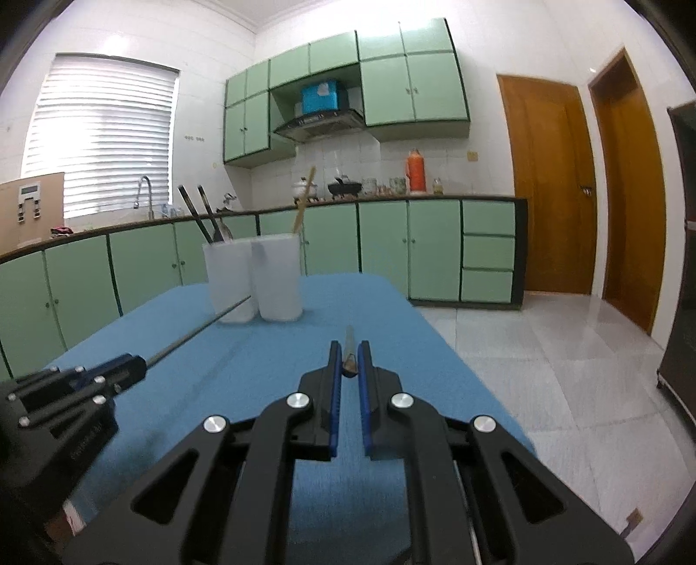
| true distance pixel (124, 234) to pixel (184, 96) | 165 cm. |
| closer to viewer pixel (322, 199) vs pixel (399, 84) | Pixel (399, 84). |
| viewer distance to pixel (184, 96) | 170 cm. |
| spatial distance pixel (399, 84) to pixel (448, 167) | 82 cm. |
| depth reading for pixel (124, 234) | 110 cm. |
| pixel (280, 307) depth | 38 cm. |
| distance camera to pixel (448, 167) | 201 cm. |
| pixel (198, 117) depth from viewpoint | 192 cm. |
